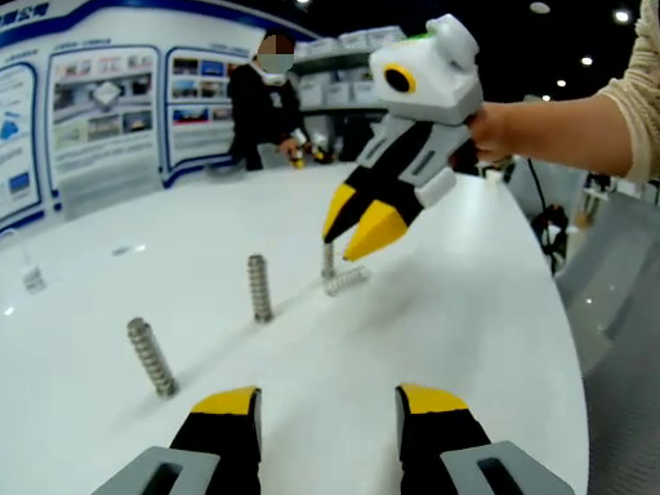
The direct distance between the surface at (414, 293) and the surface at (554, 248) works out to eighty-four centimetres.
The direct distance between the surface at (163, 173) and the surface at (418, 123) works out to two hundred twenty-one centimetres.
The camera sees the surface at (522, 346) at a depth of eighteen centimetres.
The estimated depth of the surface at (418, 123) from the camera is twenty centimetres.
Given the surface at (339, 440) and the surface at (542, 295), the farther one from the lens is the surface at (542, 295).
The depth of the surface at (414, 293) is twenty-six centimetres.
